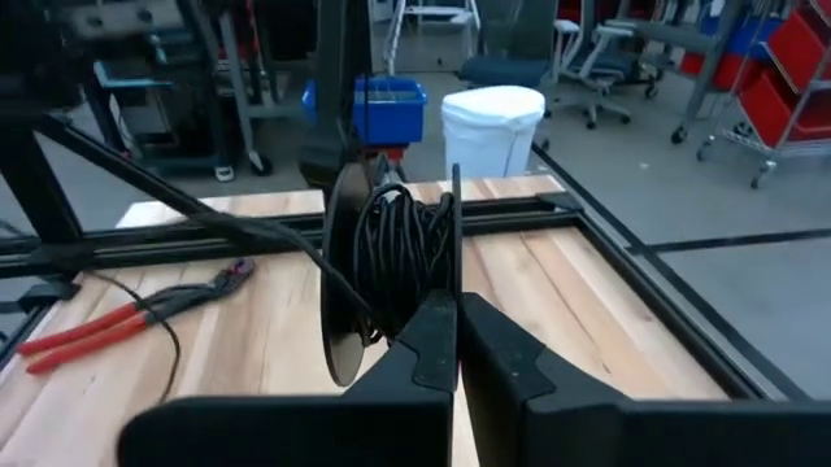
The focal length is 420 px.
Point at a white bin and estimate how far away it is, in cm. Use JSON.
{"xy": [492, 123], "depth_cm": 165.2}
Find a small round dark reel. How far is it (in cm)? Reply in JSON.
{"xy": [391, 253], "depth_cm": 12.6}
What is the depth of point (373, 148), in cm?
204.9
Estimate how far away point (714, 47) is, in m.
2.78
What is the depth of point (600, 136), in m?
3.17
